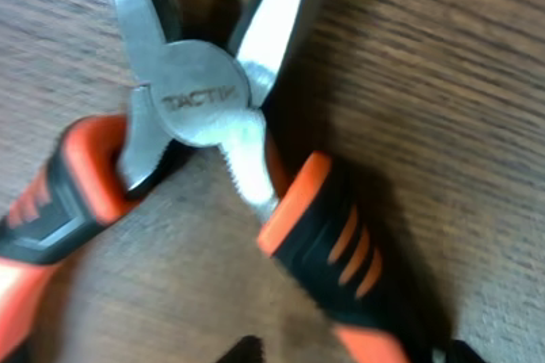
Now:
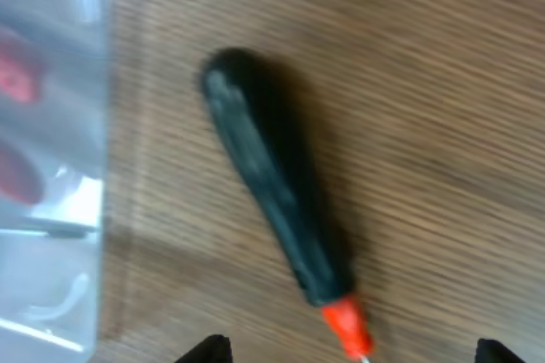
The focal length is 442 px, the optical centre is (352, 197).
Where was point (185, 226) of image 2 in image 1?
out of view
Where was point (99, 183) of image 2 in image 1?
out of view
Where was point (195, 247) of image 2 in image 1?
out of view
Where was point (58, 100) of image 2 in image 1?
out of view
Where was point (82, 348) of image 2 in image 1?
out of view
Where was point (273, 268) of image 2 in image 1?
out of view
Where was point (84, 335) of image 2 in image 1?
out of view
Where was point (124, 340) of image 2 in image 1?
out of view
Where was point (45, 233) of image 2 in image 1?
out of view
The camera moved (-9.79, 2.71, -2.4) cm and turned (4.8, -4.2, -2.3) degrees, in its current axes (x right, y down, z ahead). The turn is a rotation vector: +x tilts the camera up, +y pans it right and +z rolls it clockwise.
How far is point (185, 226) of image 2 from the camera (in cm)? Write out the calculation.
Match in image 1: out of view, so can't triangulate
Depth ≈ 14.9 cm
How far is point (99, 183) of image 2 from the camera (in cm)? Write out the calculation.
Match in image 1: out of view, so can't triangulate
Depth ≈ 14.9 cm
